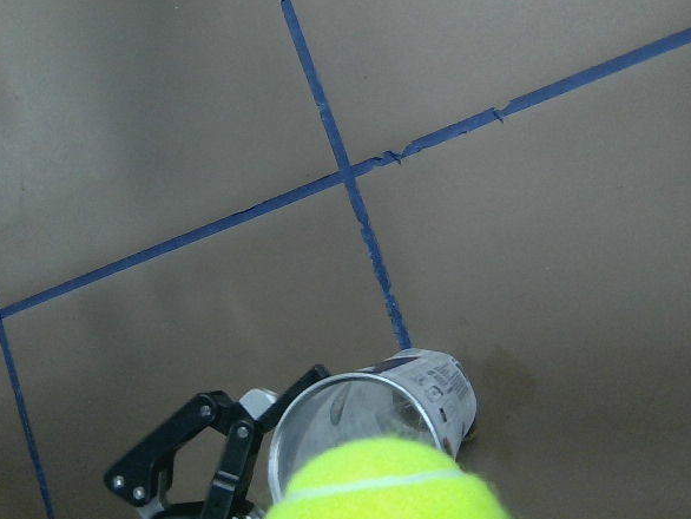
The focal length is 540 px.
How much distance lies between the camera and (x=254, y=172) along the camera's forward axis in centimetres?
47.3

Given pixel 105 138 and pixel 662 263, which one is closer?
pixel 662 263

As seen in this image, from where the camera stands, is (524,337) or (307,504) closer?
(307,504)

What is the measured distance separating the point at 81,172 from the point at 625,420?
0.515 metres

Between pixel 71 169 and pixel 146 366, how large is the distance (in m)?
0.206

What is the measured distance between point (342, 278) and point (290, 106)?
15.4 centimetres

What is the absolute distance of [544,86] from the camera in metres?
0.409

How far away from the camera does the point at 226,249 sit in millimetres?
482

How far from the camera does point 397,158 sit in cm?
43.9

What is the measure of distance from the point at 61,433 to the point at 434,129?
46.0cm

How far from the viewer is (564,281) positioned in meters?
0.408

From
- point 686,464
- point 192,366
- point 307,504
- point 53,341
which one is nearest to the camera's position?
point 307,504

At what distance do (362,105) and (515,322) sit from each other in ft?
0.694

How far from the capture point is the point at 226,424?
10.22 inches

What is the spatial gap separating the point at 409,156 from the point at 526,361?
0.600ft

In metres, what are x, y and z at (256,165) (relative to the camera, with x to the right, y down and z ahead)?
(-0.078, -0.082, 0.472)

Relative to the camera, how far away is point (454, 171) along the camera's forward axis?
0.428 metres

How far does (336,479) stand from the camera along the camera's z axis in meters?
0.150

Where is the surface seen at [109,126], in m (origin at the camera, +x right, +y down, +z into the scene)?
(-0.225, -0.126, 0.512)

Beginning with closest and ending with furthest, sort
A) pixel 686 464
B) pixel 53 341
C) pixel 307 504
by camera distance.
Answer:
pixel 307 504
pixel 686 464
pixel 53 341

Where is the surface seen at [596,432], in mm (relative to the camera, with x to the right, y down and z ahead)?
(184, 127, 405)

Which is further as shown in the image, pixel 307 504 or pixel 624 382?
pixel 624 382

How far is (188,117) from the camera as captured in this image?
19.21 inches
